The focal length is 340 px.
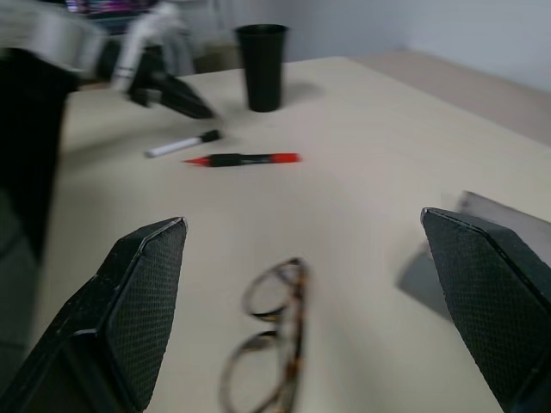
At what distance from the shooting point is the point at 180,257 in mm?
94

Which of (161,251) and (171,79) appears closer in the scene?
(161,251)

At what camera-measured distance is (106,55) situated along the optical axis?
0.36 metres

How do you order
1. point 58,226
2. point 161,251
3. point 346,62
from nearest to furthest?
point 161,251, point 58,226, point 346,62

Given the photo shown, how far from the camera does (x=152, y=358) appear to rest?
0.07 m

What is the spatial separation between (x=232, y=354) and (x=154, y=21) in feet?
1.13

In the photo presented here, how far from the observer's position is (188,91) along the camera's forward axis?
0.40 m

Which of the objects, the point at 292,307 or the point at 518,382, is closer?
the point at 518,382

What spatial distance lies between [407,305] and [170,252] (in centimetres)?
20.8

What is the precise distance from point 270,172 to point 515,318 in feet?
1.11

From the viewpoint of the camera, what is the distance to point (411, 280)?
24.7 cm

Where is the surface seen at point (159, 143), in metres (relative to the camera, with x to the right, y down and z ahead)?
(-0.154, -0.086, 0.462)

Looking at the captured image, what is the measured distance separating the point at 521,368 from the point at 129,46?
1.368 feet

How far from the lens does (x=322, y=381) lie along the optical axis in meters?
0.20

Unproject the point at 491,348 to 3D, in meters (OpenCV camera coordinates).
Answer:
(0.045, 0.030, 0.070)

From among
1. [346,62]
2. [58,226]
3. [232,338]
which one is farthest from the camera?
[346,62]

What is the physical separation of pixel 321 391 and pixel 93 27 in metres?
0.40

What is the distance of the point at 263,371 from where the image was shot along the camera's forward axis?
0.692 ft

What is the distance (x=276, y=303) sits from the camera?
250 mm

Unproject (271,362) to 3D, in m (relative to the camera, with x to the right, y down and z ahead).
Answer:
(-0.001, 0.099, 0.215)

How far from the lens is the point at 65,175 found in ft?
1.36

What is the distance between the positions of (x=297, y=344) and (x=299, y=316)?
0.02 meters

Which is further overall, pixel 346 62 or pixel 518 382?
pixel 346 62
